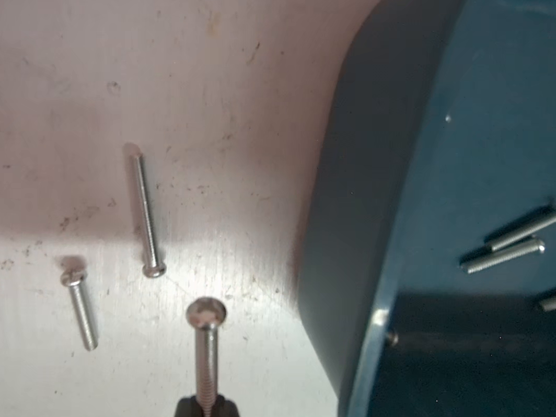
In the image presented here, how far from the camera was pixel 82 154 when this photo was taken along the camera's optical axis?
4.37 inches

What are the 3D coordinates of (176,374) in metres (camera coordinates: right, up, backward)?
(-0.046, -0.070, -0.149)

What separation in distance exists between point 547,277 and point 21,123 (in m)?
0.24

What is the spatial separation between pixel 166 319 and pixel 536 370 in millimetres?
189

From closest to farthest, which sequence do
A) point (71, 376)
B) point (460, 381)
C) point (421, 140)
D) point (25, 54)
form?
point (421, 140)
point (25, 54)
point (71, 376)
point (460, 381)

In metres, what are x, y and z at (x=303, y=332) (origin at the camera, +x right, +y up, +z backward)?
(0.010, -0.053, -0.163)

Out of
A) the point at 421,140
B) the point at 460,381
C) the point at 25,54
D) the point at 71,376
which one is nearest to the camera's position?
the point at 421,140

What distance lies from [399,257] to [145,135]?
8.6 centimetres

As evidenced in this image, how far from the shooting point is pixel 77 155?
0.363ft

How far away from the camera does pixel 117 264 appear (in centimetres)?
12.6

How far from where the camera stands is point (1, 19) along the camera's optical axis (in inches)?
3.67

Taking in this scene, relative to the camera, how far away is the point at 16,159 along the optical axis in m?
0.10

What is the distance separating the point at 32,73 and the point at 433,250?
16.9 cm

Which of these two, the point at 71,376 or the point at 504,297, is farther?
the point at 504,297

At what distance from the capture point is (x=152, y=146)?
11.9cm

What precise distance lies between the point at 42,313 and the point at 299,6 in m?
0.14

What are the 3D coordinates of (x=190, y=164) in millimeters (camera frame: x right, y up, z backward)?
(-32, 15, -125)

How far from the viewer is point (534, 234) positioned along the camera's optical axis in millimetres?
185

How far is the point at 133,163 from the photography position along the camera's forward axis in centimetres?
11.7

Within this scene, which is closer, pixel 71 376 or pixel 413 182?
pixel 413 182

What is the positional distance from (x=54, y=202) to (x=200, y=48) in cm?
7.2

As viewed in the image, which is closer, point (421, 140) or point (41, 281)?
point (421, 140)

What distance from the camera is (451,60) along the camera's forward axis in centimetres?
7.3
